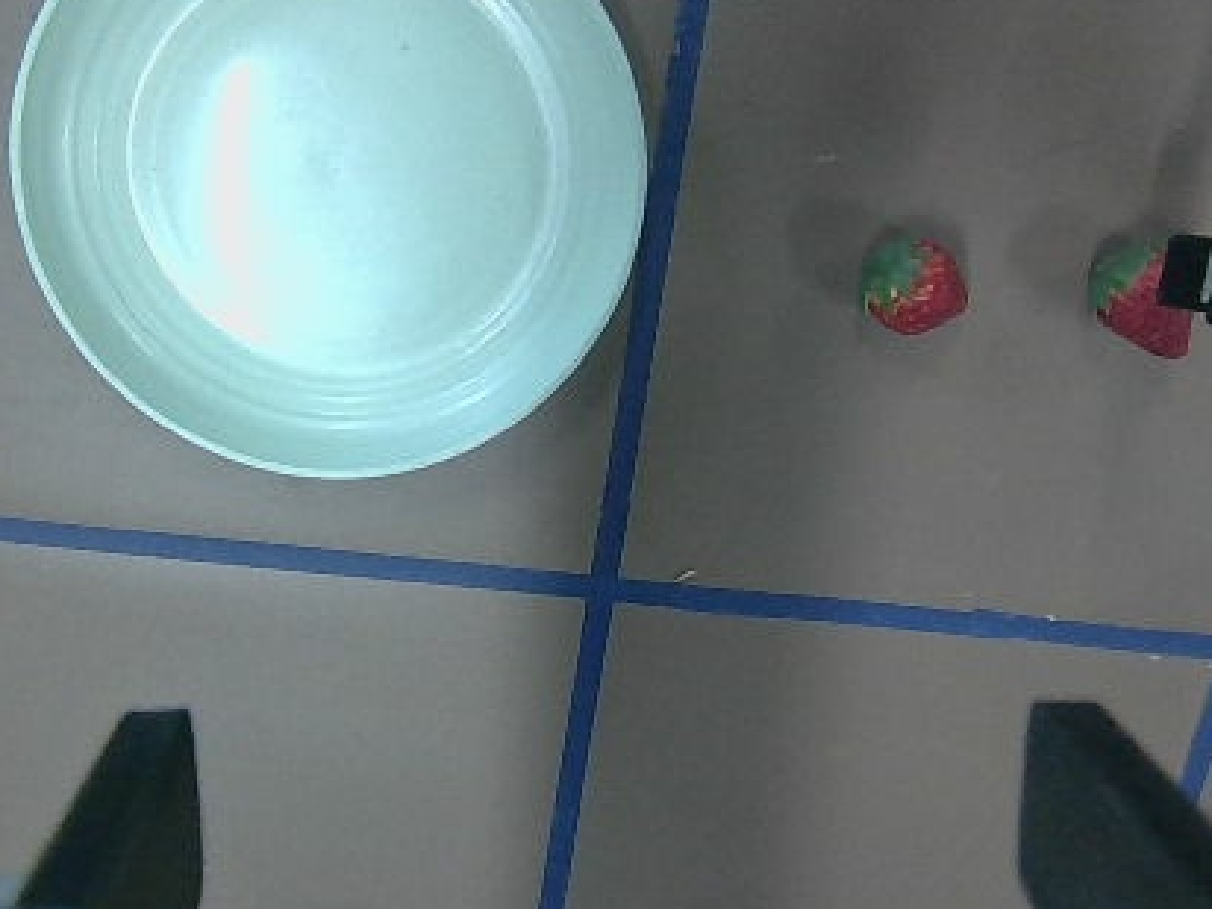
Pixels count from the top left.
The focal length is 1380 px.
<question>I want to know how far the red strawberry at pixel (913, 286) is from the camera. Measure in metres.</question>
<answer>0.438 m</answer>
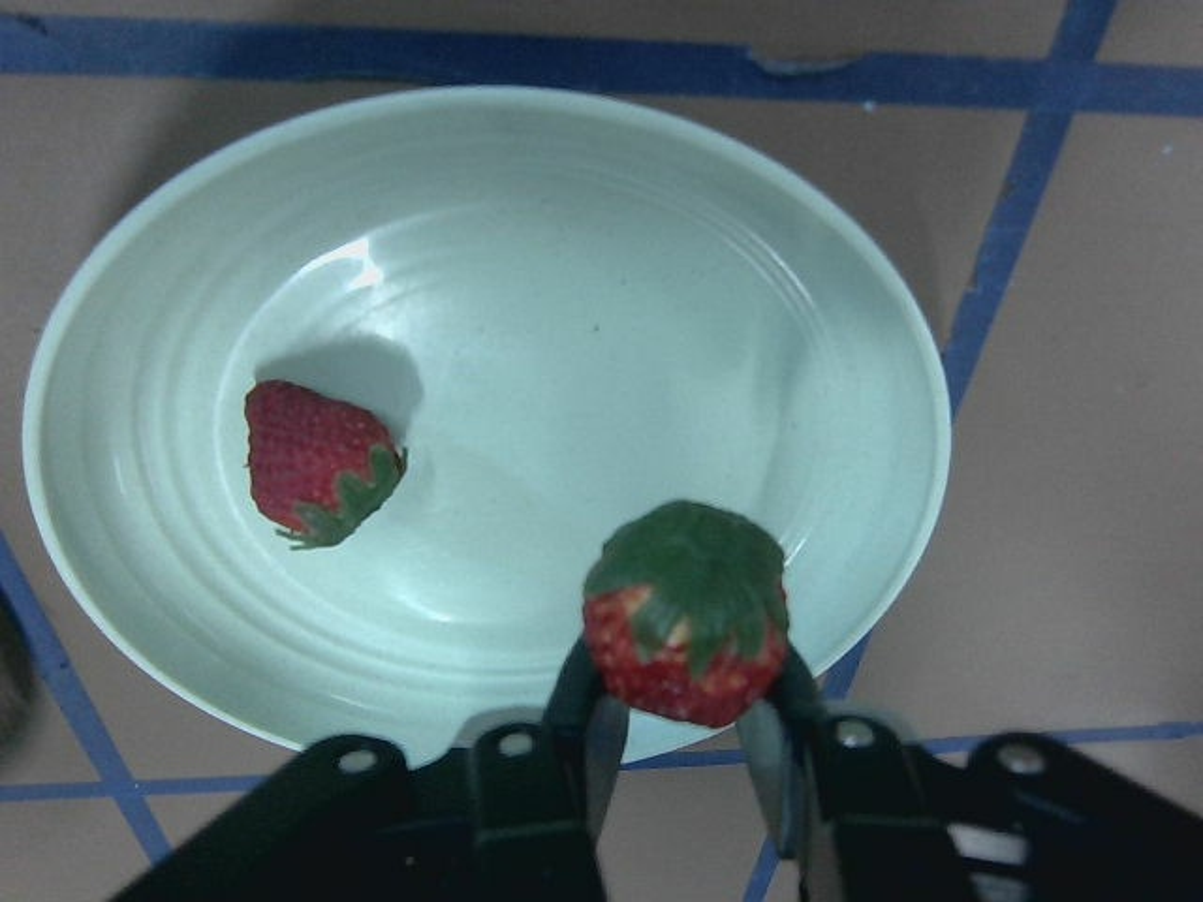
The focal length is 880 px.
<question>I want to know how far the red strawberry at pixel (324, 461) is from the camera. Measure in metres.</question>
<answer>0.175 m</answer>
